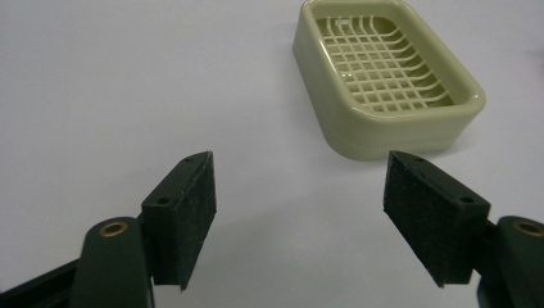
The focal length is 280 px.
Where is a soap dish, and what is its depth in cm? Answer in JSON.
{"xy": [385, 77], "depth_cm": 18.6}
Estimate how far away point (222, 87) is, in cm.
18.6
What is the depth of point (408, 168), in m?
0.086
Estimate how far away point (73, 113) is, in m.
0.165
